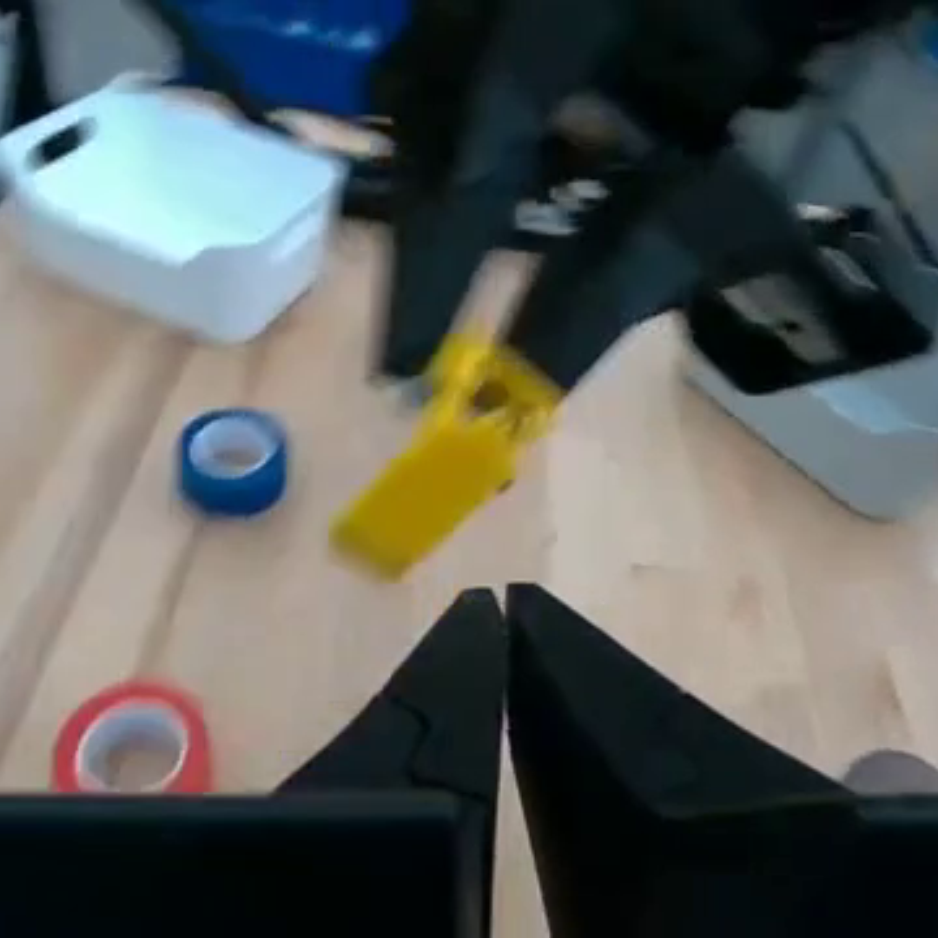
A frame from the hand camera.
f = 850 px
> Please work out how wide the blue roll at pixel 235,452 is. Measure in mm.
57 mm
> What is the distance between the camera and the blue roll at pixel 235,452? Measure in mm.
469 mm
> distance from the blue roll at pixel 235,452 to the grey bin at pixel 884,459? Measure in mm.
379 mm
